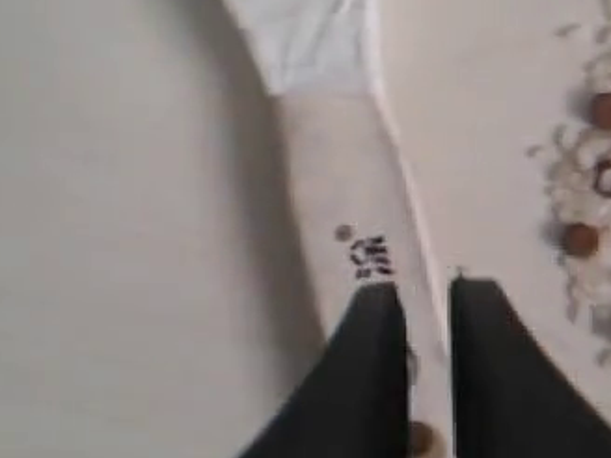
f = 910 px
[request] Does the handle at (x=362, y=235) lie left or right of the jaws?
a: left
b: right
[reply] a
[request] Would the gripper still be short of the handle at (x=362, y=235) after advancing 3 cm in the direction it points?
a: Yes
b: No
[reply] a
